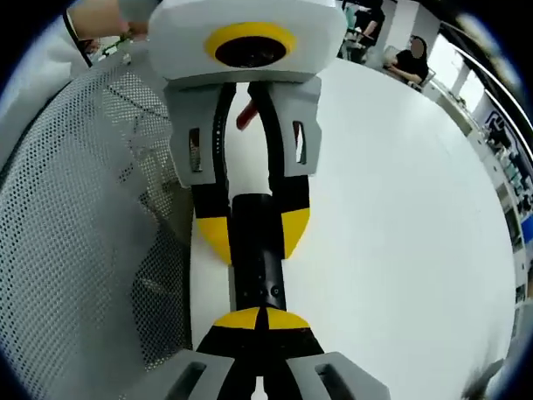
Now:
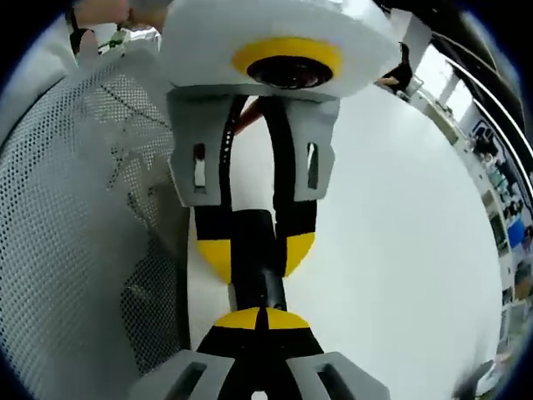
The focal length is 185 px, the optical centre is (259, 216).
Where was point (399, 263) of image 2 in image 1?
[409, 253]
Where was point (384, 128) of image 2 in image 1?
[392, 117]
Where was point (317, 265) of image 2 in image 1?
[320, 254]
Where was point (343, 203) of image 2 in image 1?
[349, 192]
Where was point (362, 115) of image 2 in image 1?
[369, 106]
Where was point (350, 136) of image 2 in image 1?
[356, 126]
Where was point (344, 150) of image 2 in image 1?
[350, 139]
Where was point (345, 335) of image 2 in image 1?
[349, 328]
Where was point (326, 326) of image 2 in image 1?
[329, 318]
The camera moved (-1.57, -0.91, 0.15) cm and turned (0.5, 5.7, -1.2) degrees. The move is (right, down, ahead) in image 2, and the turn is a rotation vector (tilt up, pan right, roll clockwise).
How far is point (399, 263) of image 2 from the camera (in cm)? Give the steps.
In image 1: (409, 253)
Lens distortion: too large to triangulate
Estimated depth ≈ 17.7 cm
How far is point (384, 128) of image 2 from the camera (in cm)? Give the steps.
In image 1: (392, 117)
Lens distortion: too large to triangulate
Estimated depth ≈ 32.5 cm
